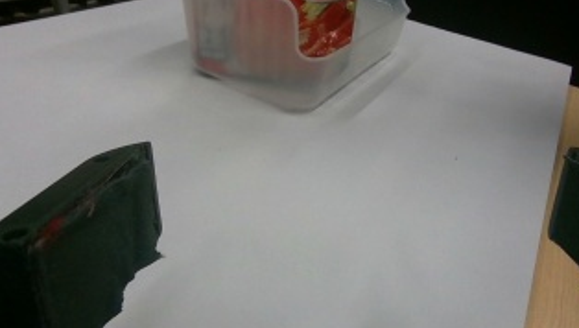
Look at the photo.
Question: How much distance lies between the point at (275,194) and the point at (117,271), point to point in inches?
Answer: The distance is about 6.9 inches.

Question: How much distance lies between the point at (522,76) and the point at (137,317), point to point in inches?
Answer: The distance is about 18.0 inches.

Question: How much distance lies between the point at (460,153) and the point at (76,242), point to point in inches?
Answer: The distance is about 11.5 inches.

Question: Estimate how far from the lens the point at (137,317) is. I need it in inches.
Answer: Close to 7.2 inches.

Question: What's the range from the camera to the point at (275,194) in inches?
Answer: It's 9.9 inches away.

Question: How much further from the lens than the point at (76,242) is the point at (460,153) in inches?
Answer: I'd say 9.4 inches.

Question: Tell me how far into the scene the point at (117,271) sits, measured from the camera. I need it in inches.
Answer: It's roughly 3.0 inches from the lens.

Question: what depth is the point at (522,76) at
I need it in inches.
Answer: It's 17.3 inches away.

